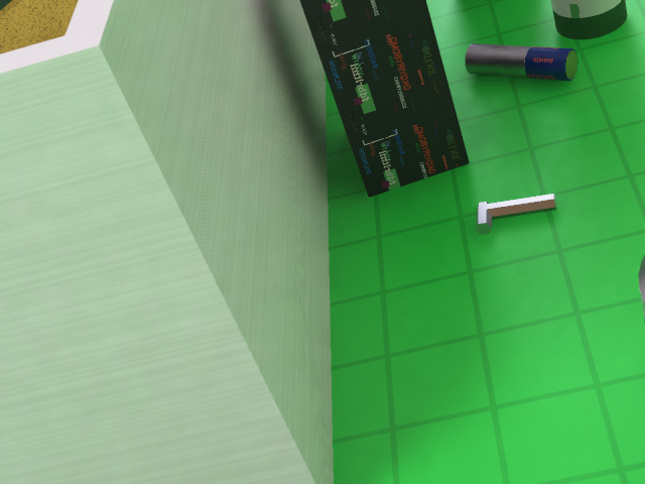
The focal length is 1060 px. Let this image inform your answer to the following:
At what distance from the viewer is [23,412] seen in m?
0.38

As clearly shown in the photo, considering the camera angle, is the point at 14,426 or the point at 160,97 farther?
the point at 14,426

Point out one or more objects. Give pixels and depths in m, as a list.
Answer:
- hex key (511, 210): 0.524 m
- battery (521, 62): 0.608 m

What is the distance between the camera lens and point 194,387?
1.217 feet

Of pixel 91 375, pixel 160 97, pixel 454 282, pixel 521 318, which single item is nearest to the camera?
pixel 160 97

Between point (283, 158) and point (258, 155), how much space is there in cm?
5.1

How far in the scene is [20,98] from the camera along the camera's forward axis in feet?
0.98

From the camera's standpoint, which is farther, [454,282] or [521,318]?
[454,282]

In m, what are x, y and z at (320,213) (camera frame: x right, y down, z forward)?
(-0.001, -0.015, 0.556)

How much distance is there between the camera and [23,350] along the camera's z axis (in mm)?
359

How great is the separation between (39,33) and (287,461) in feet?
0.66

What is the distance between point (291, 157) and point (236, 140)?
103 mm

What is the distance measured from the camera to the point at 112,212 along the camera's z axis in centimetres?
32.3

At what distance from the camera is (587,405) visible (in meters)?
0.42

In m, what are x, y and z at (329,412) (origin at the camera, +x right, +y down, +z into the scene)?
(0.003, 0.074, 0.458)

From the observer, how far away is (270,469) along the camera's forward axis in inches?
15.71

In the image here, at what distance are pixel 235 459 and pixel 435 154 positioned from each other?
23.2 centimetres

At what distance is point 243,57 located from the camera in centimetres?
46.2
